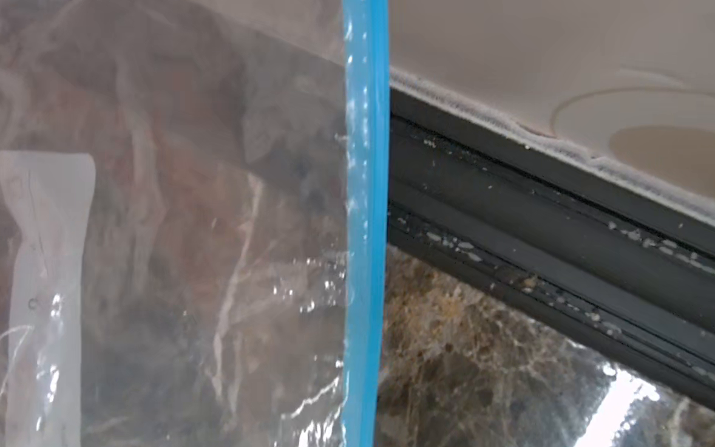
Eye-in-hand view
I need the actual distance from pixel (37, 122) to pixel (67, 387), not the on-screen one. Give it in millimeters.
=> roughly 119 mm
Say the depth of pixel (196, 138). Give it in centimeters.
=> roughly 17.4 cm
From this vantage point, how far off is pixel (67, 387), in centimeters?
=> roughly 17.9 cm
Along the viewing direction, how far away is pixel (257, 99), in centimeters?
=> roughly 17.1 cm
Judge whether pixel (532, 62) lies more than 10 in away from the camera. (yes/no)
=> no
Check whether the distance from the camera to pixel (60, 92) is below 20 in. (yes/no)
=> yes
